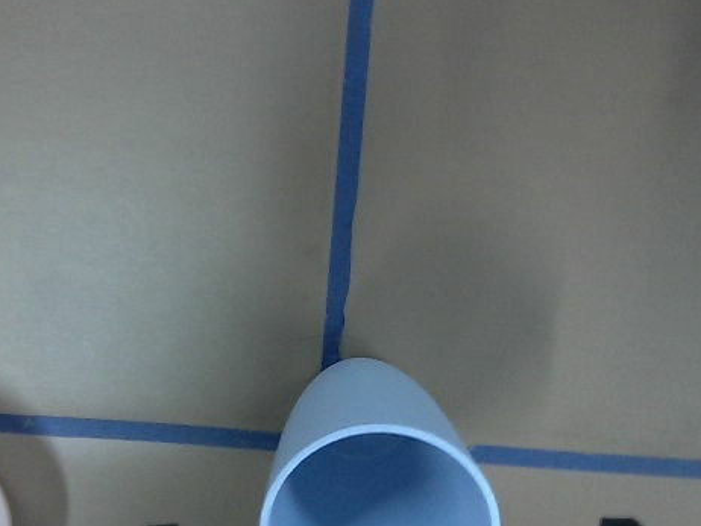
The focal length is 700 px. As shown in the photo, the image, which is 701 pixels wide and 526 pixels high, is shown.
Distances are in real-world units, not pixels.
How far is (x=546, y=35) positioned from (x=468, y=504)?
0.21m

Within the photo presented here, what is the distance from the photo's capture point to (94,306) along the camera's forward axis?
33.8 cm

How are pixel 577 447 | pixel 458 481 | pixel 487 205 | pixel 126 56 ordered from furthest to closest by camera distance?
1. pixel 577 447
2. pixel 487 205
3. pixel 126 56
4. pixel 458 481

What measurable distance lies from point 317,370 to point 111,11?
0.19 metres

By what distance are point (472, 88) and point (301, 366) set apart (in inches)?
6.17

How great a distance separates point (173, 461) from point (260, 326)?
86mm

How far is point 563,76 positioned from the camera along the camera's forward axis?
0.33 meters

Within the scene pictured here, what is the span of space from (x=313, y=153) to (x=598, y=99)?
13.5 centimetres

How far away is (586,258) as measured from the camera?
34.7 centimetres

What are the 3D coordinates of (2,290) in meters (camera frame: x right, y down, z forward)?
(-0.168, 0.013, 0.334)

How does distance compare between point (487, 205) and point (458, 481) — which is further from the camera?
point (487, 205)

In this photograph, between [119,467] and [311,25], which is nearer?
[311,25]

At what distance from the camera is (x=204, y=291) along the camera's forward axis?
13.38 inches

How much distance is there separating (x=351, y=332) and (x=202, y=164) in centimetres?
10.8

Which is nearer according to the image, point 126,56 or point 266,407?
point 126,56

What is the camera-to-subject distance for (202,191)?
0.33 m

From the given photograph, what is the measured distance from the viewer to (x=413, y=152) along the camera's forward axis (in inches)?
13.05

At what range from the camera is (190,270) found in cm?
33.7

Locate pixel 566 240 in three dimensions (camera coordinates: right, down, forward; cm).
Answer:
(10.5, -1.1, 34.5)

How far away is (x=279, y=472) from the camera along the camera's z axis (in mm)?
233

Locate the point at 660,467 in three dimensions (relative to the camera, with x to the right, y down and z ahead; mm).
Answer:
(165, 109, 373)

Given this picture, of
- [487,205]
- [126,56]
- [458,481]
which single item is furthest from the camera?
[487,205]

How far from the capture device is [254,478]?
1.187 feet
